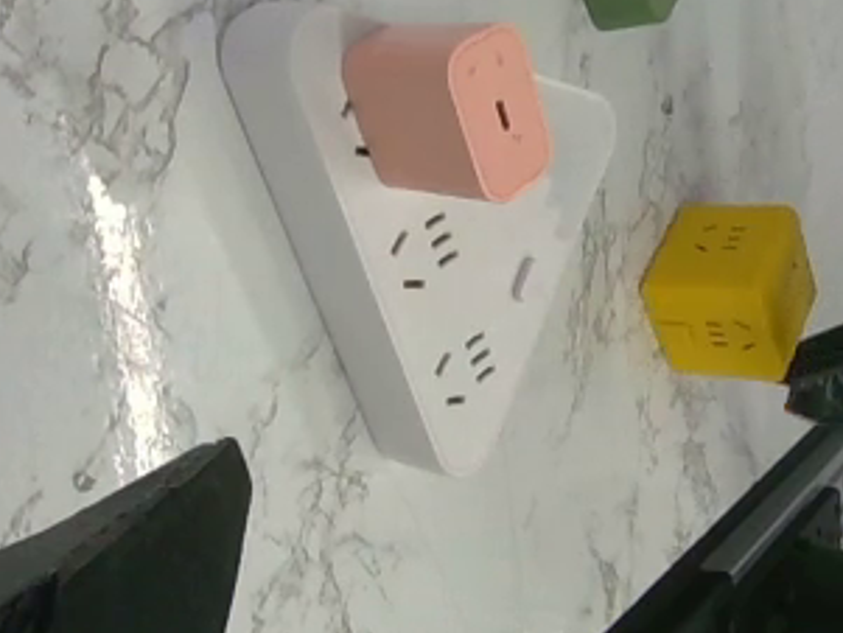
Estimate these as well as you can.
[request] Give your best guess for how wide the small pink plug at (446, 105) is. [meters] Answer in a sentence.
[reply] The small pink plug at (446, 105) is approximately 0.050 m in width.
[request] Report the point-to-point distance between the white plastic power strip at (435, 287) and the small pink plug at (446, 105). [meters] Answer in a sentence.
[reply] The real-world distance between the white plastic power strip at (435, 287) and the small pink plug at (446, 105) is approximately 0.073 m.
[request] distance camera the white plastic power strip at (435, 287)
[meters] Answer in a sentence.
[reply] In this image, the depth of the white plastic power strip at (435, 287) is roughly 0.322 m.
